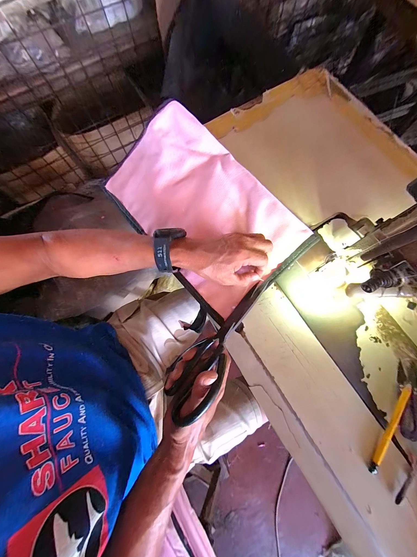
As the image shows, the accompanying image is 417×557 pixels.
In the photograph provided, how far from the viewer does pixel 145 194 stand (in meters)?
0.362

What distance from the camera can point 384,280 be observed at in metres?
0.199

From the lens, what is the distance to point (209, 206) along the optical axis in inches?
13.60

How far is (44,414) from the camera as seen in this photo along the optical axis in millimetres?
212

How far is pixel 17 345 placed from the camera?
0.793 ft

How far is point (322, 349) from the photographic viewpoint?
11.72 inches

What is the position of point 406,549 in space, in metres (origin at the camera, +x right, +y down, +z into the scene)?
(0.247, 0.337, 0.238)

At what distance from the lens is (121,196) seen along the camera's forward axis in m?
0.385

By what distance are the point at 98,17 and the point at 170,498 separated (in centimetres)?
114.3

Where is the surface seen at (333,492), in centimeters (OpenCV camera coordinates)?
(16.9, 28.9, 26.0)

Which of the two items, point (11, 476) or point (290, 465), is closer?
point (11, 476)

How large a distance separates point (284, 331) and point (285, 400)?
3.85 inches

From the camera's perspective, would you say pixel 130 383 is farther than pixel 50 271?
Yes

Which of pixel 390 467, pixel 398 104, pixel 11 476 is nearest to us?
pixel 11 476

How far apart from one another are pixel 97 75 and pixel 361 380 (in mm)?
1063

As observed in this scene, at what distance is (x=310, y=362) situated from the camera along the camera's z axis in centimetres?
29.3

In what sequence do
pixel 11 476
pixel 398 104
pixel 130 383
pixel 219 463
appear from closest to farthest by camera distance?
pixel 11 476, pixel 130 383, pixel 219 463, pixel 398 104

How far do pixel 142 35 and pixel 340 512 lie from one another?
1.193 m

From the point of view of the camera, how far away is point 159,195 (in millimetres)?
352

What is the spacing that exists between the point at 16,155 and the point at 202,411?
1.038m

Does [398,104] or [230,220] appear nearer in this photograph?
[230,220]

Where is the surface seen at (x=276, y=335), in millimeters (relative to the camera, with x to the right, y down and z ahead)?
(107, 89, 307)

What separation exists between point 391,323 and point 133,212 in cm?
47.3
